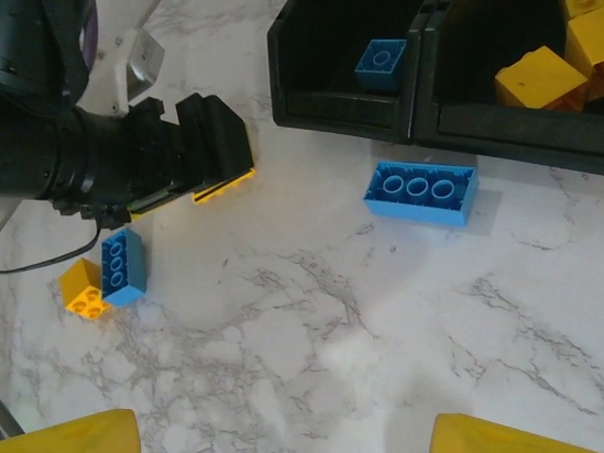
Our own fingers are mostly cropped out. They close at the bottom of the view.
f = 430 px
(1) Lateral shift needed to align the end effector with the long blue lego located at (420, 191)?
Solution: Roughly 0.087 metres to the right for the long blue lego located at (420, 191).
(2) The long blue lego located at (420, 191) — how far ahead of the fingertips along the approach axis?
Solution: Approximately 0.207 metres.
